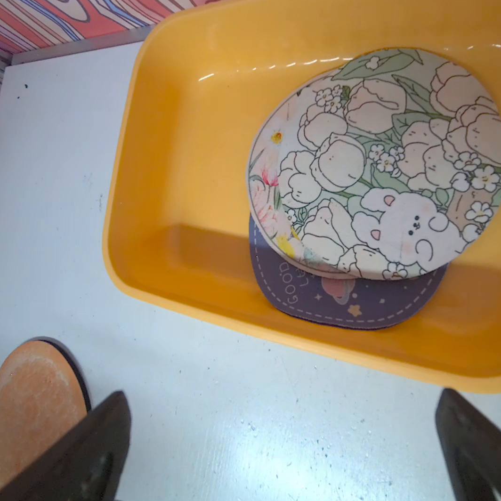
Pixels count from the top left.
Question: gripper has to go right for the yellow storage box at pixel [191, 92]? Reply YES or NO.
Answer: NO

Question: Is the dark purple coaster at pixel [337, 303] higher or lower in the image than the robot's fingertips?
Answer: The dark purple coaster at pixel [337, 303] is higher in the image.

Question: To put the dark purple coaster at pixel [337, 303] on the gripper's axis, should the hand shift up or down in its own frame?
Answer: Move the gripper down.

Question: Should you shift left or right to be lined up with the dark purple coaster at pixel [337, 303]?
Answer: Right, as far as I can tell.

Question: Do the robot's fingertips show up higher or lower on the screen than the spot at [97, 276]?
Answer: The robot's fingertips are lower in the image.

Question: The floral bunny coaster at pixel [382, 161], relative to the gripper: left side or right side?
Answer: That's right.

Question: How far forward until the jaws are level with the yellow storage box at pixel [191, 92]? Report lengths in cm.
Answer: Looks like 32.4 cm.

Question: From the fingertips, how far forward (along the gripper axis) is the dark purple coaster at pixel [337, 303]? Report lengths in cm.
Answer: Estimated 14.0 cm.

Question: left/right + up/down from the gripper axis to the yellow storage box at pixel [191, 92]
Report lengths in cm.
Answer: You'd move 11.5 cm left and 5.5 cm up.

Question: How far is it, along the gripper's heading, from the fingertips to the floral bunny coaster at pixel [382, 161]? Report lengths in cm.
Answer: Around 18.6 cm to go.

